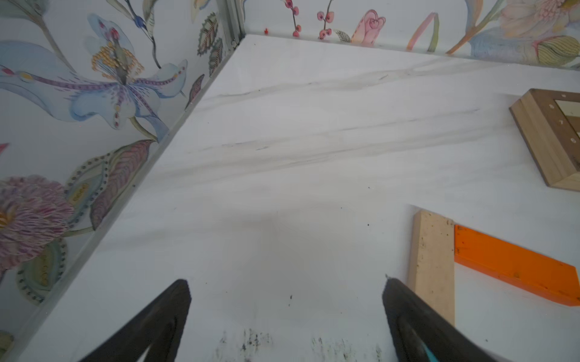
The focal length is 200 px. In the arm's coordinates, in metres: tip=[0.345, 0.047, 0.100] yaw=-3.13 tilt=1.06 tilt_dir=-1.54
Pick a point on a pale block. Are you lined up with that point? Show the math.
Pale block: pixel (433, 257)
Spot straight below the gripper: (291, 305)
Offset right in the image ~ 0.120 m
Offset up in the image ~ 0.033 m
Image right, in the arm's axes = (cos(yaw), sin(yaw)) = (cos(-3.13), sin(-3.13)) = (-1.000, -0.012)
Image up, in the arm's axes = (-sin(yaw), cos(yaw)) = (0.012, -1.000)
Move = offset right * image right + offset up * image up = 0.120 * (-1.000, -0.012) + 0.033 * (0.012, -1.000) = (-0.120, -0.034) m
New position = tip + move = (0.345, 0.047) + (-0.120, -0.034) = (0.225, 0.013) m
Distance to move = sqrt((-0.120)**2 + (-0.034)**2) = 0.125 m
Lined up (within 0.02 m)? 0.125 >= 0.02, so no
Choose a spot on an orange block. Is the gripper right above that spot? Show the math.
Orange block: pixel (514, 266)
Spot straight below the gripper: (291, 305)
Offset right in the image ~ 0.185 m
Offset up in the image ~ 0.025 m
Image right, in the arm's axes = (cos(yaw), sin(yaw)) = (cos(-3.13), sin(-3.13)) = (-1.000, -0.012)
Image up, in the arm's axes = (-sin(yaw), cos(yaw)) = (0.012, -1.000)
Move = offset right * image right + offset up * image up = 0.185 * (-1.000, -0.012) + 0.025 * (0.012, -1.000) = (-0.185, -0.027) m
New position = tip + move = (0.345, 0.047) + (-0.185, -0.027) = (0.160, 0.020) m
Distance to move = sqrt((-0.185)**2 + (-0.027)**2) = 0.187 m
Lined up (within 0.02 m)? 0.187 >= 0.02, so no
